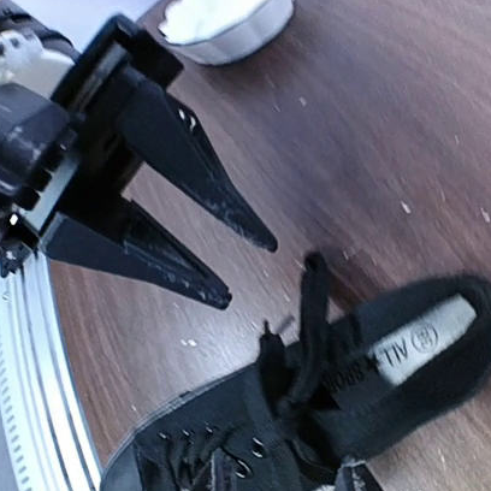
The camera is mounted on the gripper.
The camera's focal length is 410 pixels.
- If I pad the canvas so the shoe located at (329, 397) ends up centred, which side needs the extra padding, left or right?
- Right
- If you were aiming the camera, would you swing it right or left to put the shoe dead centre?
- Right
